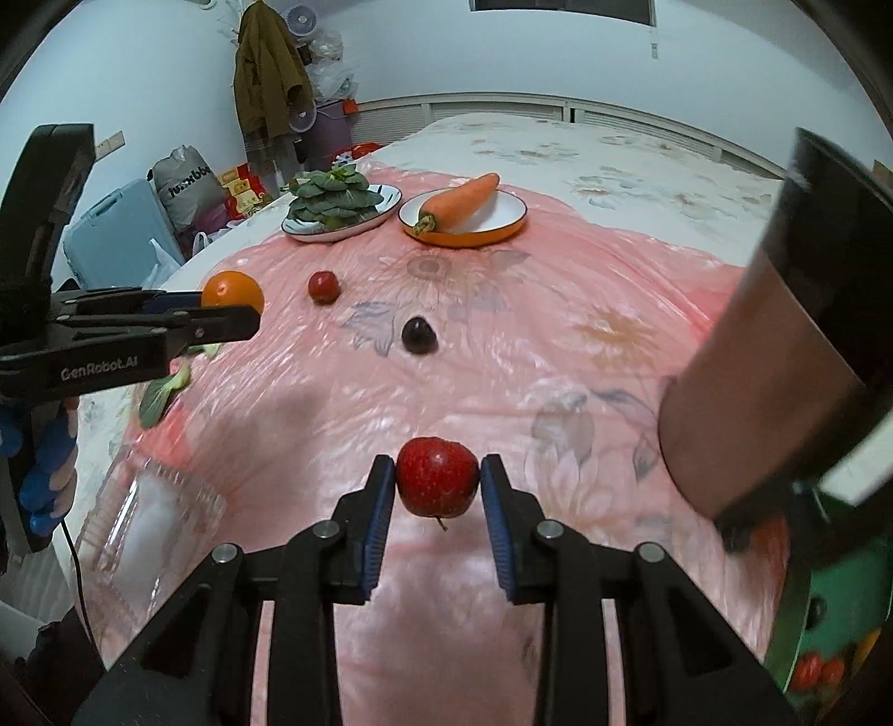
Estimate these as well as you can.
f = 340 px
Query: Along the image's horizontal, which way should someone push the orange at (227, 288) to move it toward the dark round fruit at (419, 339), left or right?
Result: Right.
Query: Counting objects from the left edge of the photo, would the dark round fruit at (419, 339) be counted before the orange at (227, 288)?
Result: No.
